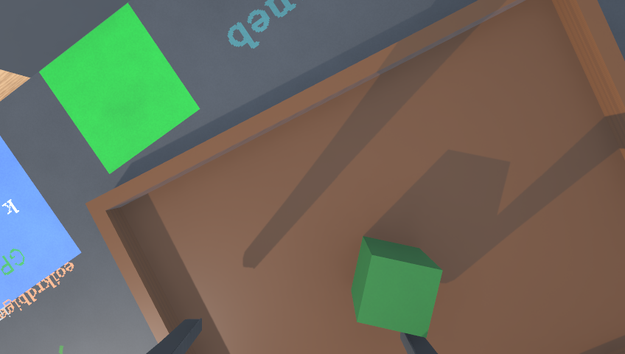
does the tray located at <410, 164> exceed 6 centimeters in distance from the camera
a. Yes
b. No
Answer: a
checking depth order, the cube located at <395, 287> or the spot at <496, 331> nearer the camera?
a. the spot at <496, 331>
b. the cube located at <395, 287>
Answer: b
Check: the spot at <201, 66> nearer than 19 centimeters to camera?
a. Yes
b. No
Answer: a
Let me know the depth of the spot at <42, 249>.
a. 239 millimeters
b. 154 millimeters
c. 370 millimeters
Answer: b
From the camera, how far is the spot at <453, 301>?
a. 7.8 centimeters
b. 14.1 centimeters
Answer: b
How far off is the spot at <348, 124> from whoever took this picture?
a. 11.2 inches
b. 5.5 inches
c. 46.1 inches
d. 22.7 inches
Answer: b
